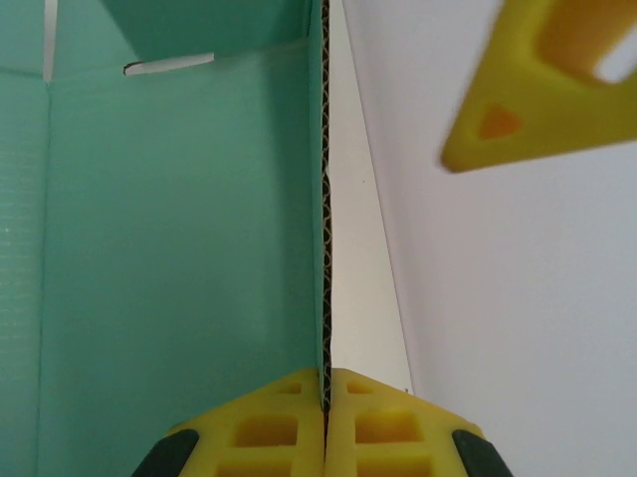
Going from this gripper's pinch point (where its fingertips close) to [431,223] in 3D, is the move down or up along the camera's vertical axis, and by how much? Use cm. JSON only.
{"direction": "up", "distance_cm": 5.5}

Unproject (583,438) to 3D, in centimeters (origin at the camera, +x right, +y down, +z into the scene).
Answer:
(29.5, 22.5, 43.1)

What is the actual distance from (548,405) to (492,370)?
2.71 inches

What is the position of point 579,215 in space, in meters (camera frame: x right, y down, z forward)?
(0.273, -0.024, 0.405)

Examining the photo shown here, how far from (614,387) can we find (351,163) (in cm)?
36.8

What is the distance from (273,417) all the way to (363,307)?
0.337 metres

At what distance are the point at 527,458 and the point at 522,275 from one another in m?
0.228

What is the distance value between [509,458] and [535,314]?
192mm

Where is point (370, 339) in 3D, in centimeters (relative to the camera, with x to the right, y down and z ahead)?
(5.2, 10.5, 40.3)

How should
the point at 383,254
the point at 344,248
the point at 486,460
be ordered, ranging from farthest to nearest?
the point at 383,254 → the point at 344,248 → the point at 486,460

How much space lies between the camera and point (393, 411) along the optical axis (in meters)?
0.071

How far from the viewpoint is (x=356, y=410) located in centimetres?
7.1

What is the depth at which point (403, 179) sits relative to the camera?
0.507m

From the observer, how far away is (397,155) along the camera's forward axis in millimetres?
506

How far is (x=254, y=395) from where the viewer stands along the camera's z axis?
77 mm

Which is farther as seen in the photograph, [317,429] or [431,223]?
[431,223]

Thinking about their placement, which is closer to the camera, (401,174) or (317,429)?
(317,429)

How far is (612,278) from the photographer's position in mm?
397

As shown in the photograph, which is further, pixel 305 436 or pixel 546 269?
pixel 546 269

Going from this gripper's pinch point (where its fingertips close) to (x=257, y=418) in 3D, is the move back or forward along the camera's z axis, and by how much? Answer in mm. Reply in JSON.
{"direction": "back", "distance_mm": 23}

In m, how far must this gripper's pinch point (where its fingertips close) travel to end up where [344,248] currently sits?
0.294

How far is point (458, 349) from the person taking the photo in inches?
19.62

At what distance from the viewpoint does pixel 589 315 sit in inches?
16.23

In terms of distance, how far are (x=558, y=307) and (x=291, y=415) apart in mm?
450

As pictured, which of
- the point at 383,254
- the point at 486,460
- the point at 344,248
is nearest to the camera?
the point at 486,460

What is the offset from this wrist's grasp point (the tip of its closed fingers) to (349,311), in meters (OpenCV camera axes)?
(0.027, 0.035, 0.281)

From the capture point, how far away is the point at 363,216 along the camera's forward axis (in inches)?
17.01
